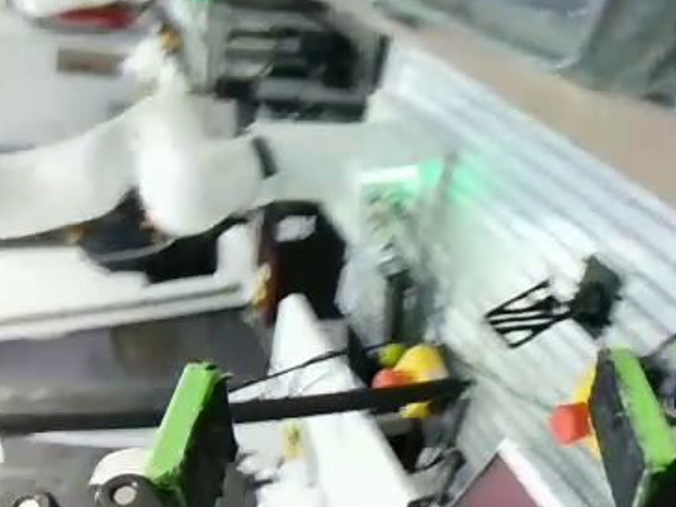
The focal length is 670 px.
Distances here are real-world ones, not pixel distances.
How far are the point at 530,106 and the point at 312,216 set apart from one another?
1672mm

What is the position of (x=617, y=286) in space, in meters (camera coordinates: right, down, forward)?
(0.279, 0.037, 0.634)

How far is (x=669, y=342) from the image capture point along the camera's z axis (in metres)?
0.573

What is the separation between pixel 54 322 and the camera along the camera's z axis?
376.7cm

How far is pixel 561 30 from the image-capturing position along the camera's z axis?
46.7 cm

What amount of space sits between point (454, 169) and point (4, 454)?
9.646 ft

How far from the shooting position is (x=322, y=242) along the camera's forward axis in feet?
7.211

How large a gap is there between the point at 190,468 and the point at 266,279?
2.224 m

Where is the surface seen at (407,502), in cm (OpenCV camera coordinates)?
(8.7, 33.1, 84.7)

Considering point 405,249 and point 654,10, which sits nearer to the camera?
point 654,10

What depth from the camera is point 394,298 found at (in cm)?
98.8

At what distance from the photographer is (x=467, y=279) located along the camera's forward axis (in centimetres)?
87.4

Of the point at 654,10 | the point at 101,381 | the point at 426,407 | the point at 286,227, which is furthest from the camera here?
the point at 101,381

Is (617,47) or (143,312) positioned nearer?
(617,47)

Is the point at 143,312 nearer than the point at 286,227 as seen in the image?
No

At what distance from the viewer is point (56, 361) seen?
12.169 ft

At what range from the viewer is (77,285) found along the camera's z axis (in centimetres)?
392.9

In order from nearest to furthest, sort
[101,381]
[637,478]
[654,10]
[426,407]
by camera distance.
[637,478]
[654,10]
[426,407]
[101,381]

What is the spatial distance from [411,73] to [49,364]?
337.9cm

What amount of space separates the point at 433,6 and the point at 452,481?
2.088 feet

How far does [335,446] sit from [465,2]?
739 mm

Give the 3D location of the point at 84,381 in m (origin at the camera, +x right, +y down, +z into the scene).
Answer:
(-1.477, 0.760, 3.691)

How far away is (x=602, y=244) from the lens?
653 millimetres
